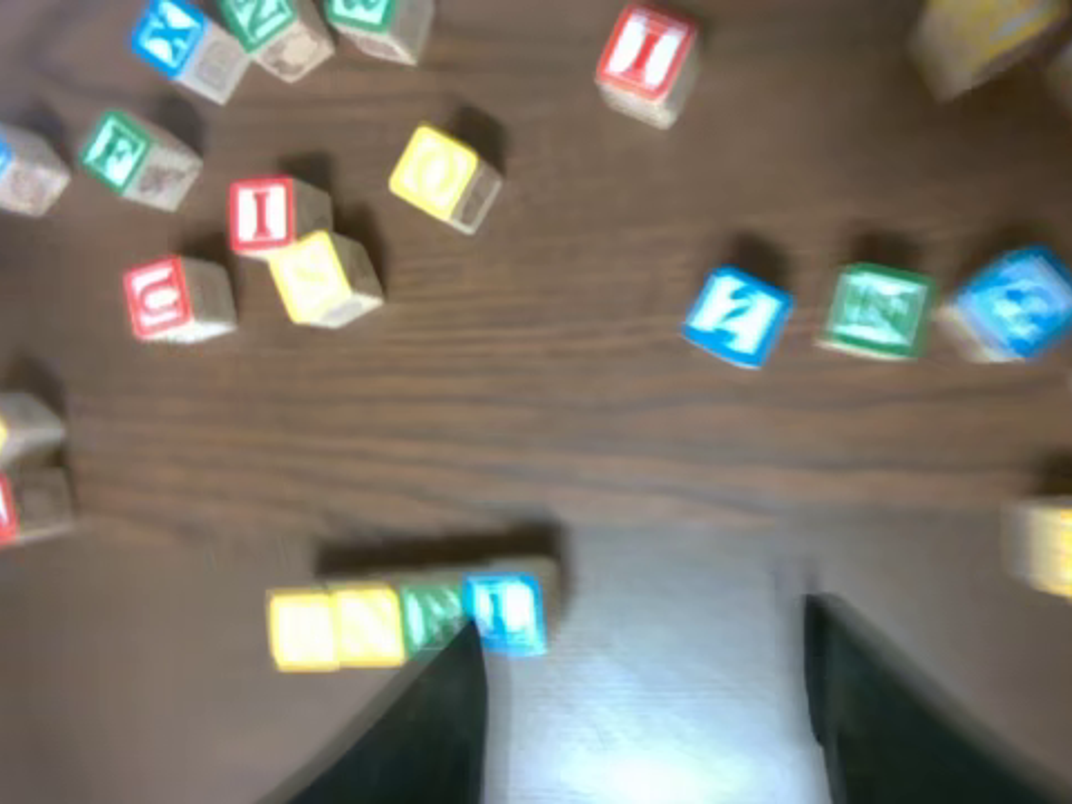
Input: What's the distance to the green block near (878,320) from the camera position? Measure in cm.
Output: Approximately 26.3 centimetres.
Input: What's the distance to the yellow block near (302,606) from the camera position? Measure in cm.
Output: Approximately 30.4 centimetres.
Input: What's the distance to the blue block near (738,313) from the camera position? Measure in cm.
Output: Approximately 27.1 centimetres.
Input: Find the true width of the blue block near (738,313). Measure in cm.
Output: About 3.3 centimetres.
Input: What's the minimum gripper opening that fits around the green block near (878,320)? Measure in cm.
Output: Something like 3.3 centimetres.
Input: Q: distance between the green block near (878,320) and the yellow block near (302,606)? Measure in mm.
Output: About 259 millimetres, straight-line.
